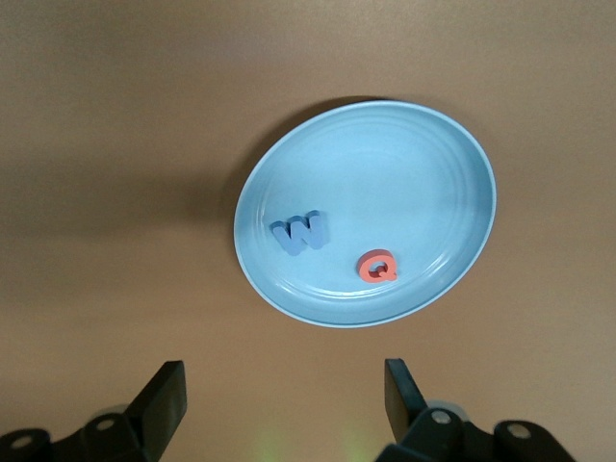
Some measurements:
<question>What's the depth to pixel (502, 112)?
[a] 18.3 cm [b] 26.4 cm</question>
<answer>[b] 26.4 cm</answer>
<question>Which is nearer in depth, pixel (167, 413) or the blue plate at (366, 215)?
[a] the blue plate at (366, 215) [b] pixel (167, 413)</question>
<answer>[b] pixel (167, 413)</answer>
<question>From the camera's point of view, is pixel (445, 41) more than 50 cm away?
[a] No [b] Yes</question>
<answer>[a] No</answer>
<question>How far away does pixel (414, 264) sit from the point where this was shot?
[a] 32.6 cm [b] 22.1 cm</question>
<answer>[a] 32.6 cm</answer>
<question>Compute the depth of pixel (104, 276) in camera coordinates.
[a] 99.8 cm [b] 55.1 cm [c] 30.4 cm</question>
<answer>[c] 30.4 cm</answer>
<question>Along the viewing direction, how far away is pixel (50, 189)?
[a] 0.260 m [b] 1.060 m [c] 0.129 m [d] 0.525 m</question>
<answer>[a] 0.260 m</answer>
